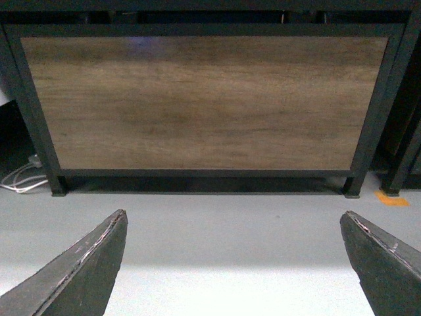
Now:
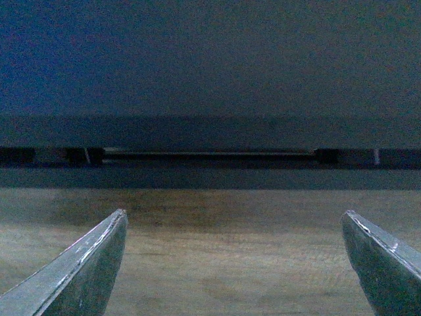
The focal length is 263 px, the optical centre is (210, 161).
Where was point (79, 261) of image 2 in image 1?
on the gripper
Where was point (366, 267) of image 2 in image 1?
on the gripper
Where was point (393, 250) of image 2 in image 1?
on the gripper
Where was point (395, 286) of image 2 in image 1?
on the gripper
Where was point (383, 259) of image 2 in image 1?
on the gripper
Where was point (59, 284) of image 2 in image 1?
on the gripper
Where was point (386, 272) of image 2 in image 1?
on the gripper
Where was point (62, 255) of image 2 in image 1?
on the gripper
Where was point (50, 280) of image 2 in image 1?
on the gripper
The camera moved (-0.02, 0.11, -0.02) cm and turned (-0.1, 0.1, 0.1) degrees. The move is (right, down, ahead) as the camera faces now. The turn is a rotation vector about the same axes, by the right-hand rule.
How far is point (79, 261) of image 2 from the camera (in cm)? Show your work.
Same point in image 1: it moves with the camera, so can't triangulate
Depth by eye ≈ 7.1 cm
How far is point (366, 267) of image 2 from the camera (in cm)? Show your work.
Same point in image 1: it moves with the camera, so can't triangulate
Depth by eye ≈ 8.7 cm
